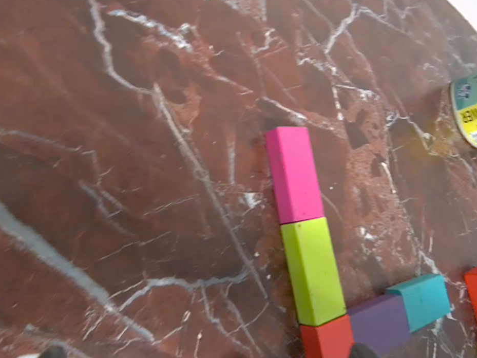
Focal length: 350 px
- Do you know how wide the magenta block seen at column 293, row 175 is? Measure in cm. Tell me briefly.
- Roughly 3 cm.
- Compute the real length of the magenta block seen at column 293, row 175. Measure in cm. Tell me briefly.
- It's 6 cm long.
- When you look at this picture and think about how far things are from the camera, which would you say is nearer, the teal block seen at column 423, row 302 or the lime block seen at column 313, row 269? Tell me briefly.
- The lime block, by the look of it.
- Tell me the distance from the viewpoint to the purple block seen at column 381, row 323. Measure in cm. Tell me briefly.
- Roughly 24 cm.
